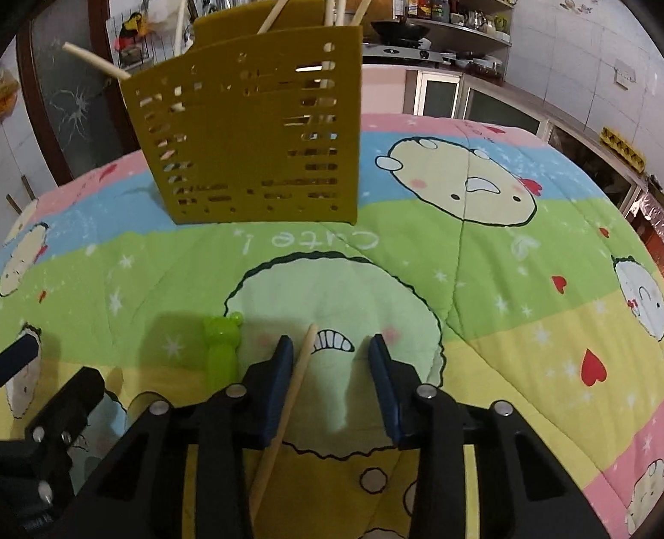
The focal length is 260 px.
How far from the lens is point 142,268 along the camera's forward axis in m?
0.16

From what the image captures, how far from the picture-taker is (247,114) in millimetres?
126

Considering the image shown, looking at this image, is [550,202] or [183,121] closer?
[183,121]

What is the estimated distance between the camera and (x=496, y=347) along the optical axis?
11.6 centimetres

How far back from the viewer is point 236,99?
118mm

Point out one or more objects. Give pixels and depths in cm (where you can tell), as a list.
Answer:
- loose wooden chopstick (291,396)
- green bear-topped utensil (221,347): 11.5 cm

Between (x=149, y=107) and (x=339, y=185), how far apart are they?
14.0cm

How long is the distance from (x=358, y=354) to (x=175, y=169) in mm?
169

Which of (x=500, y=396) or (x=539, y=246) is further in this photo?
(x=539, y=246)

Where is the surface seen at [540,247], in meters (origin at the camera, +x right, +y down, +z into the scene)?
(0.158, -0.018, 0.154)

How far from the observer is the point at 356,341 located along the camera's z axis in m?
0.12

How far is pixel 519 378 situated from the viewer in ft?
0.34

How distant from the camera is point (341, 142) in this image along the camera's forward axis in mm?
140

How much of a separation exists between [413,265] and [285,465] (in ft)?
0.42

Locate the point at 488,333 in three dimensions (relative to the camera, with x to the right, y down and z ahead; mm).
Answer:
(85, 35, 122)

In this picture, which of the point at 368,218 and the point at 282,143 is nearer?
the point at 282,143

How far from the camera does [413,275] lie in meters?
0.15

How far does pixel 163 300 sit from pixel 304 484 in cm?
12.9
